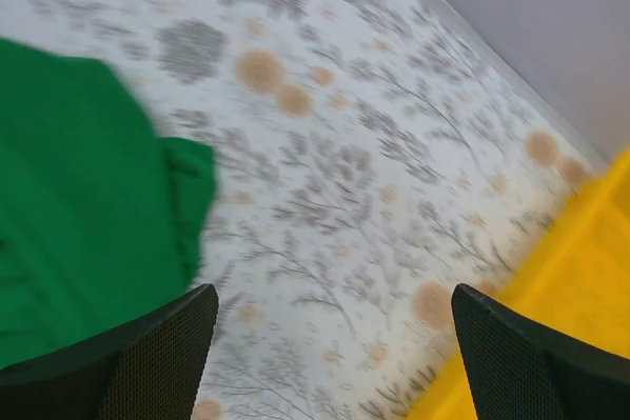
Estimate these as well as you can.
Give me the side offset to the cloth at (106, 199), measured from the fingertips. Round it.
0.15 m left
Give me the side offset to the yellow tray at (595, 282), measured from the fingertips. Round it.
0.26 m right
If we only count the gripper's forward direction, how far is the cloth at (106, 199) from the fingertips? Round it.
0.11 m
